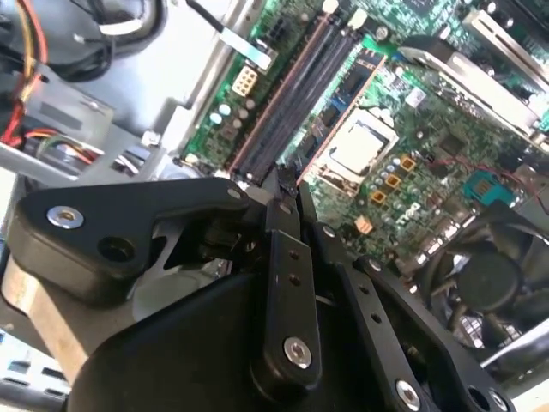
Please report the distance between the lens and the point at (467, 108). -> 22.3 cm
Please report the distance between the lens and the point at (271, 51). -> 23.6 cm
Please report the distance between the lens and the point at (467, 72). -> 18.7 cm
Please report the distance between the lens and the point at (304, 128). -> 27.4 cm
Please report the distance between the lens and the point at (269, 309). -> 7.0 cm
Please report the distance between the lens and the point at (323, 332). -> 8.1 cm
